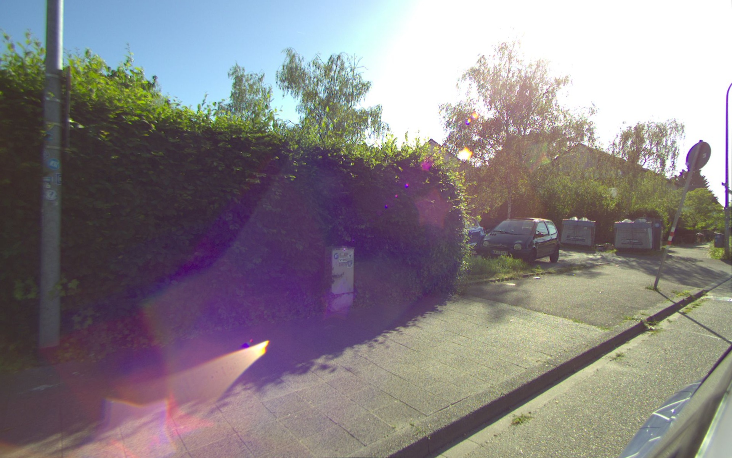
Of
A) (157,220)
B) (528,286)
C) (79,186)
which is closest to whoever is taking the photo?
(79,186)

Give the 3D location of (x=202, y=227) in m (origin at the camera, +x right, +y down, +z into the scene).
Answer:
(-1.85, 0.03, 4.41)

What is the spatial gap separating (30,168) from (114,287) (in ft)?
4.15

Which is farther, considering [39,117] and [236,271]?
[236,271]

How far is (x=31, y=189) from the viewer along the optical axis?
3.41m

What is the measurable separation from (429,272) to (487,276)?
8.23ft

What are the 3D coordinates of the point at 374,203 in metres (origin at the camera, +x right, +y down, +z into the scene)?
(0.22, -0.32, 6.06)

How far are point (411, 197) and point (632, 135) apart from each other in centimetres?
2197

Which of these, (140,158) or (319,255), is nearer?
(140,158)

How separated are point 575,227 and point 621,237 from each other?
2044 millimetres

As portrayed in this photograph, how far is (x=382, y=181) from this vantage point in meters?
6.01

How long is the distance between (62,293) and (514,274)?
28.1 ft

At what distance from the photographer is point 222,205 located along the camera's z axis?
4.58 metres

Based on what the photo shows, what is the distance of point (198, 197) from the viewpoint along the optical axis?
4.36 meters

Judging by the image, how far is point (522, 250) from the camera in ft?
36.4

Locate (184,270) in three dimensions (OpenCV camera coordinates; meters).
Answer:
(-2.11, 0.53, 4.51)

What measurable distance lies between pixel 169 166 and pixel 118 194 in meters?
0.57

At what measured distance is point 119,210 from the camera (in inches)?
150

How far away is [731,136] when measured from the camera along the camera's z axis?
706 inches

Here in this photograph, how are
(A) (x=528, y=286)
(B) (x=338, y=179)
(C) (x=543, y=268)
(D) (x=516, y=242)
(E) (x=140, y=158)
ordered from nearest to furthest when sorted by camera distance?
(E) (x=140, y=158) → (B) (x=338, y=179) → (A) (x=528, y=286) → (C) (x=543, y=268) → (D) (x=516, y=242)

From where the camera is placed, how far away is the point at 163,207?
411cm

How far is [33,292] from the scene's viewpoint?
132 inches

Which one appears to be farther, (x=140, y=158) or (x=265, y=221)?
(x=265, y=221)
